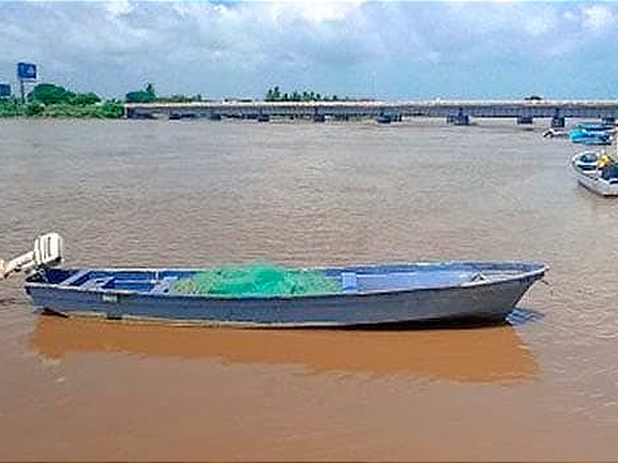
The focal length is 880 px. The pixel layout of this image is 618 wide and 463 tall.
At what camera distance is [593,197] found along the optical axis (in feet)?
94.3

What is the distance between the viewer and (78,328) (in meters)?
12.8

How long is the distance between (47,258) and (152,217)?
11810mm

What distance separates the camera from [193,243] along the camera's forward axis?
20486 millimetres

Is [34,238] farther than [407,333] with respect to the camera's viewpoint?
Yes

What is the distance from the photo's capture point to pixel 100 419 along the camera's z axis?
9.45m

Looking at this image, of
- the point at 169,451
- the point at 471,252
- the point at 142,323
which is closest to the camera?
the point at 169,451

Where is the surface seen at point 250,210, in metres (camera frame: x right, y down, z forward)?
(-1.74, -0.64, 26.78)

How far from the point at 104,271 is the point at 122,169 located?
30011 mm

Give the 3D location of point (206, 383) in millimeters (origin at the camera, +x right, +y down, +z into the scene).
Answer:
(-1205, 1789, 10587)

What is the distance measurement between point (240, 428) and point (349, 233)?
12789 millimetres

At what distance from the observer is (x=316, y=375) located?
10.7 metres

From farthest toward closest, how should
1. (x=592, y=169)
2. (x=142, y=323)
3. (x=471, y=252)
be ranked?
(x=592, y=169)
(x=471, y=252)
(x=142, y=323)

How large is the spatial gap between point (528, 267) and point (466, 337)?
1338 mm

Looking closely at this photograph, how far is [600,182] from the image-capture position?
2865 centimetres

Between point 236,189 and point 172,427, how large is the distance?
966 inches

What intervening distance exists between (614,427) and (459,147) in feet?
190

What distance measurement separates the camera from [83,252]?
1931 centimetres

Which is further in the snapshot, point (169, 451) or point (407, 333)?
point (407, 333)

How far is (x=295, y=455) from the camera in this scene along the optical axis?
8388 millimetres

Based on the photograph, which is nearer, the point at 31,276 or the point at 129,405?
the point at 129,405

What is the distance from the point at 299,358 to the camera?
37.1 ft

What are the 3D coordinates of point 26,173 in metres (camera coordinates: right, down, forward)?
(-12.17, -2.51, 39.55)
